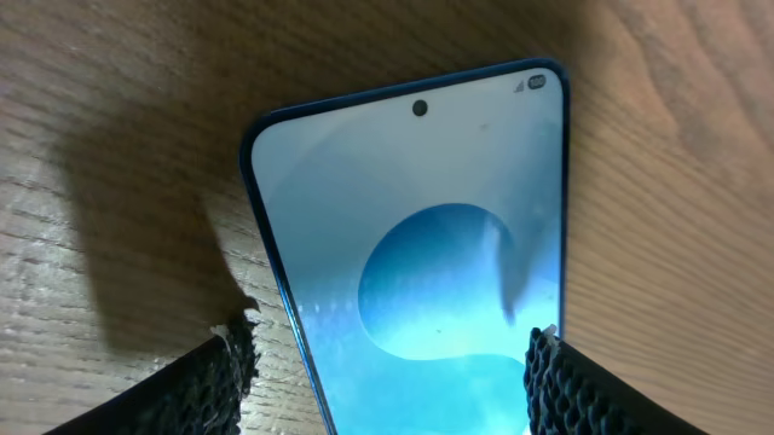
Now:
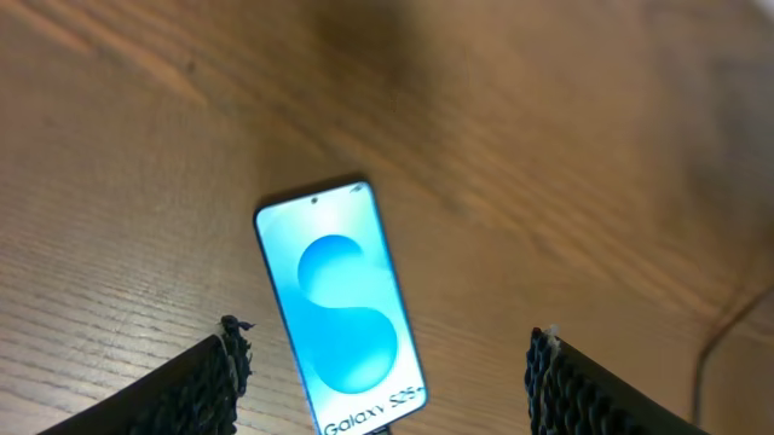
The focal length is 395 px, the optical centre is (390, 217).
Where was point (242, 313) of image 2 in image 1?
hidden
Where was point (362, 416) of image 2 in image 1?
out of view
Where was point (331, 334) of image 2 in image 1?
[414, 407]
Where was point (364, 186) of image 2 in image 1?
[551, 78]
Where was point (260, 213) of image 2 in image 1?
[266, 135]
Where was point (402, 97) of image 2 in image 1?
out of view
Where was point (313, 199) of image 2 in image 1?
[419, 106]
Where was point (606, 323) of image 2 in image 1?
out of view
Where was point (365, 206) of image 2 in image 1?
[545, 131]
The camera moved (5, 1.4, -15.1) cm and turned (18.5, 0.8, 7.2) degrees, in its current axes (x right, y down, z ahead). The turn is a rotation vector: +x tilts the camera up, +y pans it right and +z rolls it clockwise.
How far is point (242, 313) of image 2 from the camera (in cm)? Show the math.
In image 1: hidden, so can't triangulate
Depth by eye ≈ 22.9 cm
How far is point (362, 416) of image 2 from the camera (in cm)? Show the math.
In image 1: out of view, so can't triangulate
Depth by eye ≈ 24.6 cm
